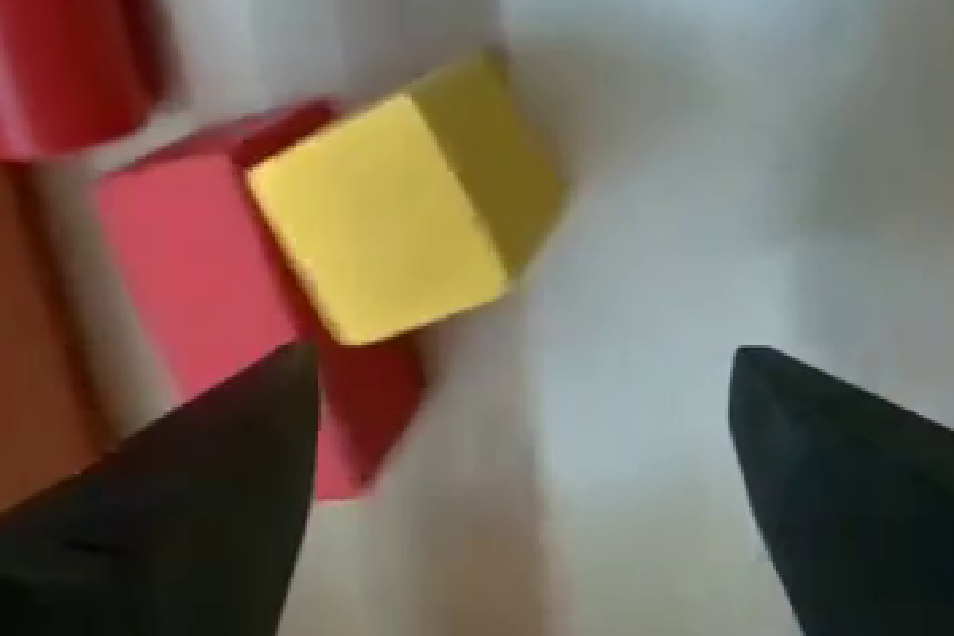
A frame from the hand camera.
<question>To get the yellow block at x=392, y=214 straight ahead of the gripper, up or down in its camera view?
Options: down | up</question>
<answer>up</answer>
<question>Would you say the yellow block at x=392, y=214 is left or right of the gripper?
Options: left | right</question>
<answer>left</answer>
<question>how far ahead of the gripper tips is the yellow block at x=392, y=214 along its axis
Measure in cm.</question>
<answer>1.5 cm</answer>
